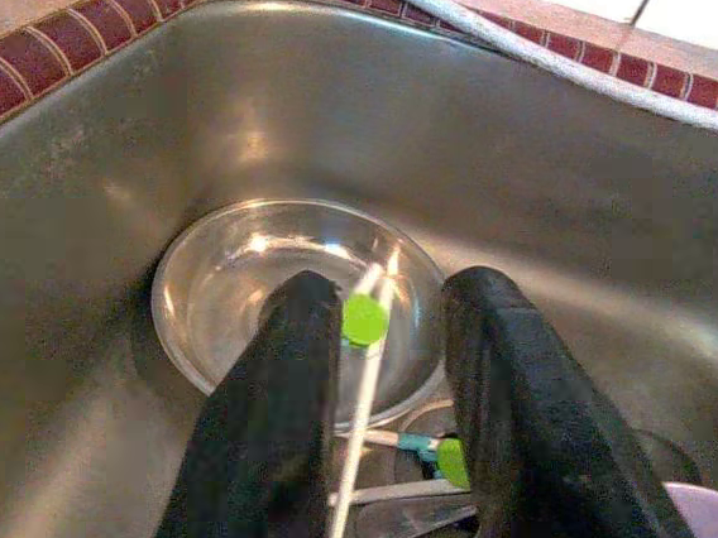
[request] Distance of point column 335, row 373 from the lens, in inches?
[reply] Estimated at 3.1 inches.
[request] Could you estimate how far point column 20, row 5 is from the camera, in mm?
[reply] I'd say 161 millimetres.
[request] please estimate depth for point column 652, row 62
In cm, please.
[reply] Somewhere near 27.2 centimetres.
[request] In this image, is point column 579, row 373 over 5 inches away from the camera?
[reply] no
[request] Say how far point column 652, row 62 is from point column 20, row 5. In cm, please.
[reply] I'd say 29.5 centimetres.
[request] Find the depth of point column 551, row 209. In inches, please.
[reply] Its depth is about 12.1 inches.
